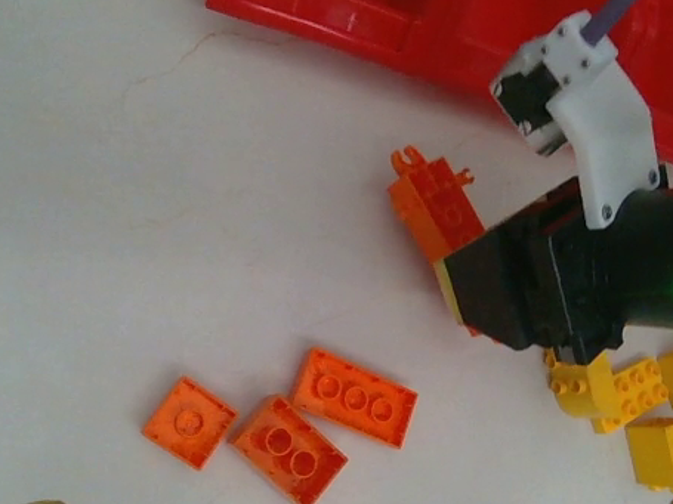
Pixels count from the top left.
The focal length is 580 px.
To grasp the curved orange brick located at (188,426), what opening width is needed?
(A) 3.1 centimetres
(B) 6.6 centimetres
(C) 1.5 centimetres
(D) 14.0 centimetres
(A)
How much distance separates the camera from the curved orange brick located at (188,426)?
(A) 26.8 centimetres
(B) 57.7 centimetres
(A)
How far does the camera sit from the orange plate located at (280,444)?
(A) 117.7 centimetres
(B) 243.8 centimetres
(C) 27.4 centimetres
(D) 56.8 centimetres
(C)
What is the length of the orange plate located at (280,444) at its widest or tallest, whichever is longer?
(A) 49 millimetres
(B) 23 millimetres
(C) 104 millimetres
(A)
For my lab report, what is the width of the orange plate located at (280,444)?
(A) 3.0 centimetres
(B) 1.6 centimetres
(A)
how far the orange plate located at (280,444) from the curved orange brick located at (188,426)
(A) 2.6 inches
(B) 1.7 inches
(B)
